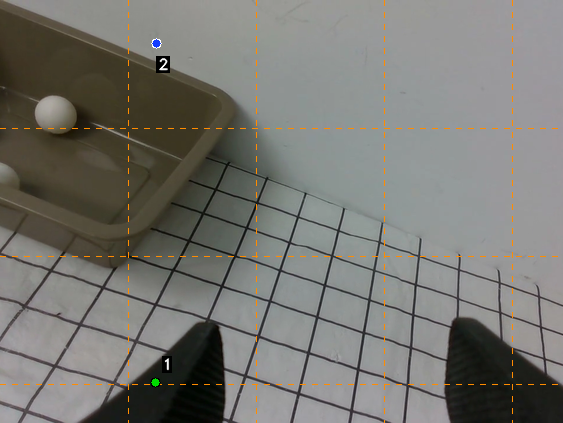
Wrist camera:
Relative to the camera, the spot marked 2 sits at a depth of 56.4 cm.
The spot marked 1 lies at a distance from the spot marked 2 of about 52.7 cm.
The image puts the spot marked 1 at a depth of 8.9 cm.
